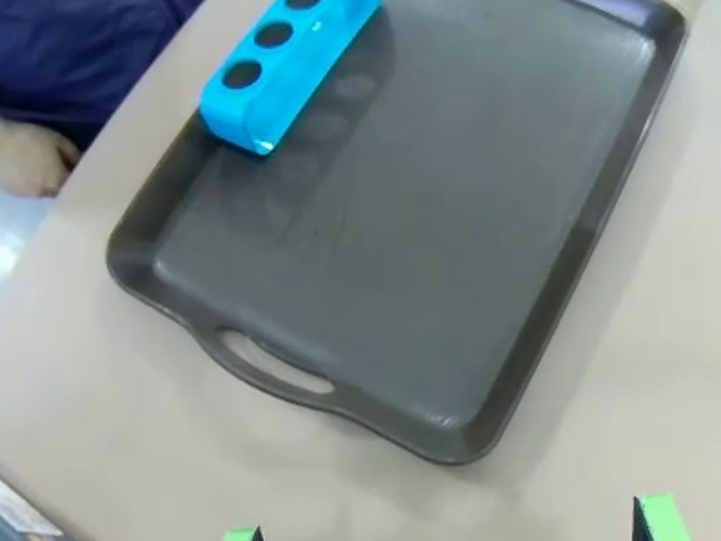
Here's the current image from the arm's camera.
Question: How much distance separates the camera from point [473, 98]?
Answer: Around 46.3 centimetres.

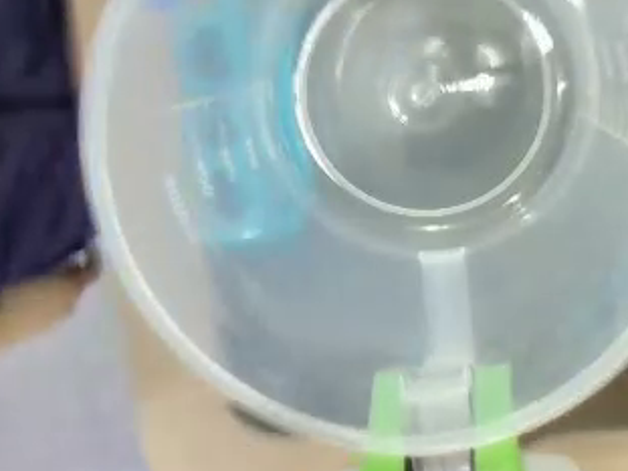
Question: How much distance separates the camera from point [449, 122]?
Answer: Around 18.1 centimetres.

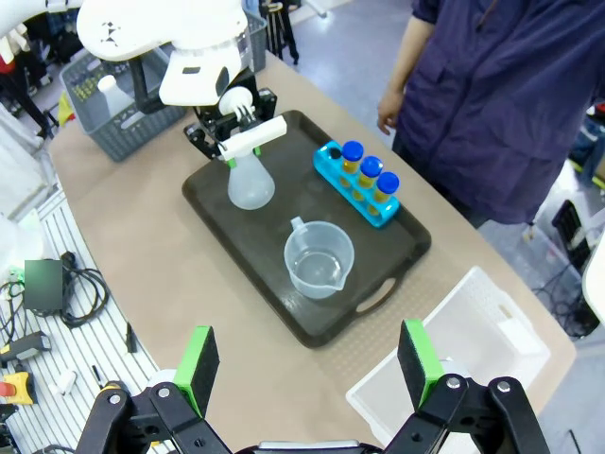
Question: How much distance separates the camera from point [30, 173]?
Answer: Around 151.7 centimetres.

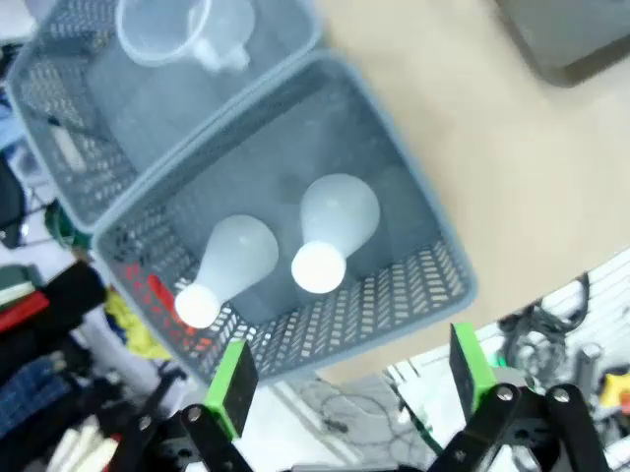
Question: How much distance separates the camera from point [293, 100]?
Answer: Around 32.2 centimetres.

